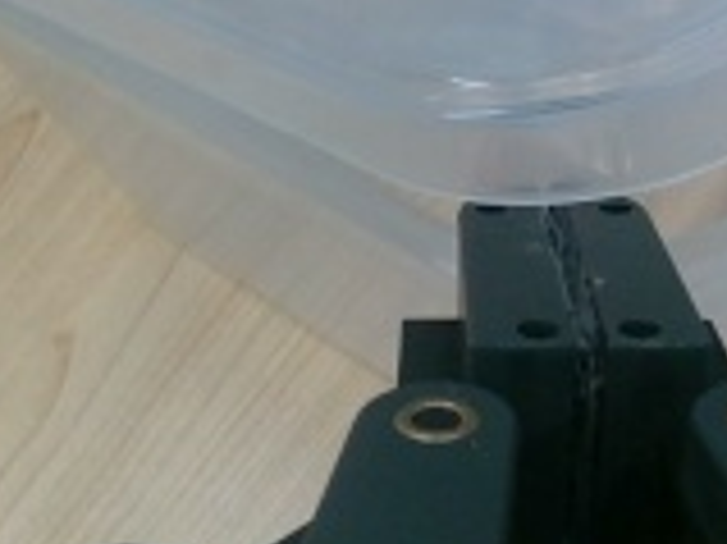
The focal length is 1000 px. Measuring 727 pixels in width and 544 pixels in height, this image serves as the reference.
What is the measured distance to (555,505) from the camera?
8.7cm

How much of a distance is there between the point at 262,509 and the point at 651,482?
0.140 m

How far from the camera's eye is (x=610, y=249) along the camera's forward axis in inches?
4.08

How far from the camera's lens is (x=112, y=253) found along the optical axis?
0.261 meters

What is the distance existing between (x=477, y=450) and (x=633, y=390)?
18 mm

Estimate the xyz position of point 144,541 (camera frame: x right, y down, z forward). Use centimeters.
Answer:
(-4.6, 5.8, 21.7)

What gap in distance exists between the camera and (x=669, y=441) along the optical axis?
0.084 m

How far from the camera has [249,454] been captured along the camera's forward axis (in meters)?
0.221

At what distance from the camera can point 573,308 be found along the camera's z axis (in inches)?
3.67

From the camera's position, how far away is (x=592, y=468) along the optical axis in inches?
3.43

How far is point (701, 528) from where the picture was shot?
0.072 meters

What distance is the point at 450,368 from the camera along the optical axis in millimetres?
95

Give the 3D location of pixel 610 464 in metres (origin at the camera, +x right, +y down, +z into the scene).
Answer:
(0.022, 0.017, 0.085)

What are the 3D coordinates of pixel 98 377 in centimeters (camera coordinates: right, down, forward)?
(-6.2, 2.5, 24.3)
